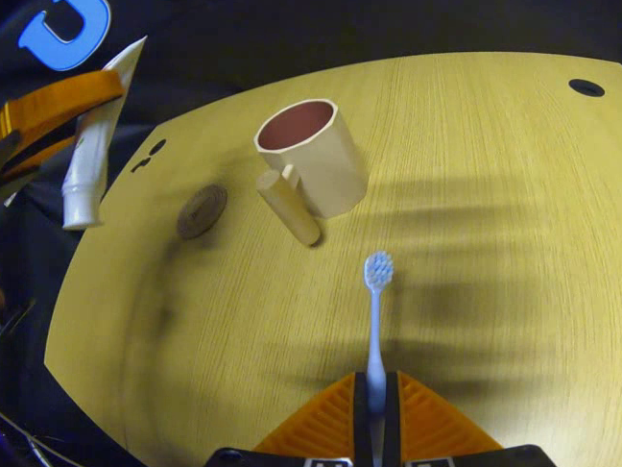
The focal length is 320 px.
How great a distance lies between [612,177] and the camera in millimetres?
186

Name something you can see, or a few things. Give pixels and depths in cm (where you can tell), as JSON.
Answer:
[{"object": "wooden table", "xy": [525, 255], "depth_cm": 19.9}, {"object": "beige cup", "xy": [313, 154], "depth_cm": 24.2}, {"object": "round brown coaster", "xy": [201, 211], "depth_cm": 41.1}, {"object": "pale blue toothbrush", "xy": [377, 313]}]

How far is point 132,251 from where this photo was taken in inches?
17.80

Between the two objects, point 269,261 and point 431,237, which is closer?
point 431,237

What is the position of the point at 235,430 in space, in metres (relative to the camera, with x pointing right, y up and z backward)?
(-0.081, -0.202, -0.224)

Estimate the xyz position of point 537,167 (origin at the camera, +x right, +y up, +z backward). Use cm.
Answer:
(21.4, 7.7, -23.3)

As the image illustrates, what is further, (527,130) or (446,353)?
(527,130)

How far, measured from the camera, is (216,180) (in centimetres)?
44.1

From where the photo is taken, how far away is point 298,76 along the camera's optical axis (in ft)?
1.77

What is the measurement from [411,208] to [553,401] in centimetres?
22.4

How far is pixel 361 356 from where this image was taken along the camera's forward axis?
217mm

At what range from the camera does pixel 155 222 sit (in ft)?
1.51

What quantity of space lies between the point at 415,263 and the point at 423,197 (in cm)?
7.7

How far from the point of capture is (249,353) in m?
0.26

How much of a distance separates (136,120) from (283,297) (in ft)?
2.50

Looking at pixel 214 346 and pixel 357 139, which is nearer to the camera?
pixel 214 346

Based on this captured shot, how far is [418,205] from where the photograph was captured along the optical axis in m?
0.27

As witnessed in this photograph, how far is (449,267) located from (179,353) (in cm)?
29.8
